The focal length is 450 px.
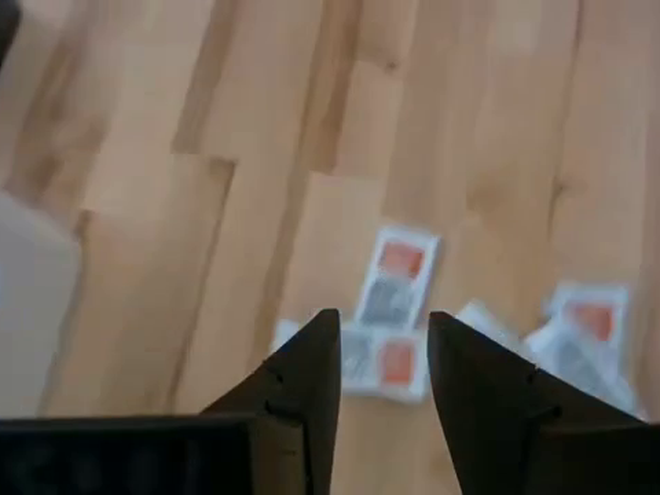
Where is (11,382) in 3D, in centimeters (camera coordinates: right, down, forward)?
(-15.1, 6.4, 21.4)

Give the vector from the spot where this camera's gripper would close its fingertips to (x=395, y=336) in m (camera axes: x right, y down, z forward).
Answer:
(0.020, 0.026, 0.119)

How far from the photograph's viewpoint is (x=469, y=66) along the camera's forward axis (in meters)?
0.260

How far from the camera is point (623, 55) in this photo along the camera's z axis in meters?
0.249

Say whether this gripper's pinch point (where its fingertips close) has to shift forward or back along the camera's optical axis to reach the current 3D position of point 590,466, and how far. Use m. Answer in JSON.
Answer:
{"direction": "back", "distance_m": 0.063}

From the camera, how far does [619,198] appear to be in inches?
9.07

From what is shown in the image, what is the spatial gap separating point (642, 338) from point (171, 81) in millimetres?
306

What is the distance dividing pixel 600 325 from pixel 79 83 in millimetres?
339

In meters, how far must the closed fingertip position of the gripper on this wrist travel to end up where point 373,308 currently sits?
0.126

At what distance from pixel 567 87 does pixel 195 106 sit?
0.727 feet

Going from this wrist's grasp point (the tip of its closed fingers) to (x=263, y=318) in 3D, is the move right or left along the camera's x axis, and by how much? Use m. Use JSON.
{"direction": "left", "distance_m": 0.050}

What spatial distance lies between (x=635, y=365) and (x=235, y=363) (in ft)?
0.664

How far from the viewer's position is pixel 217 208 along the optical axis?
0.262 meters

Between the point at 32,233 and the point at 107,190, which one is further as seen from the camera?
the point at 107,190

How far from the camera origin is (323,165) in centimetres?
25.8

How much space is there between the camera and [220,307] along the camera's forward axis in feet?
0.815

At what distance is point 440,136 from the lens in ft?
0.828

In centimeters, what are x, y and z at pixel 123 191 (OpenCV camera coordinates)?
(-12.5, -3.4, 27.3)

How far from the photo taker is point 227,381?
23.9 centimetres

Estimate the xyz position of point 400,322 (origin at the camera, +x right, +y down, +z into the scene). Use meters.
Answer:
(0.037, 0.039, 0.230)

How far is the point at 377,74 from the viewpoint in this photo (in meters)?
0.267

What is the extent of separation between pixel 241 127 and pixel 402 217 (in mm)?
113

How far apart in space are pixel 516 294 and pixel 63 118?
29.5 cm
